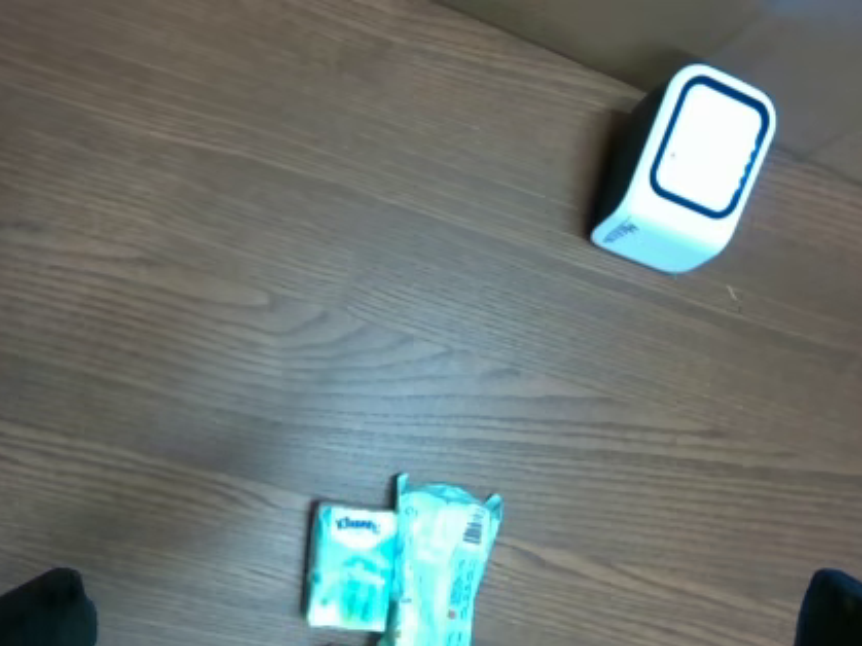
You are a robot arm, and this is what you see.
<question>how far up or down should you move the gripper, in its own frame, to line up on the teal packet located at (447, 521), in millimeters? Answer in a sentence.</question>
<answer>Shift 212 millimeters down.</answer>
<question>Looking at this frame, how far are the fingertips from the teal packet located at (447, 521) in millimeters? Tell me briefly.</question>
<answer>About 355 millimeters straight-line.</answer>
